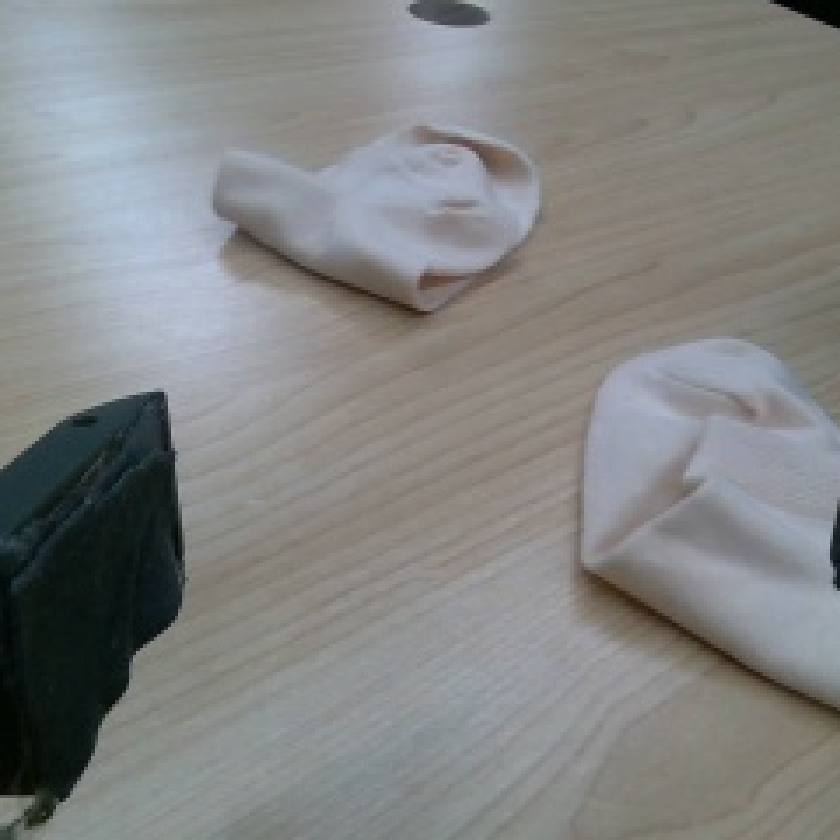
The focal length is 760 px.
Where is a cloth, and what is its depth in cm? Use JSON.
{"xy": [418, 211], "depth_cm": 24.6}
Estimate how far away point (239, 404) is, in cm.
20.0
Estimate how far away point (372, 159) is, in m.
0.27
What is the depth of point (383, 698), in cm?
14.7
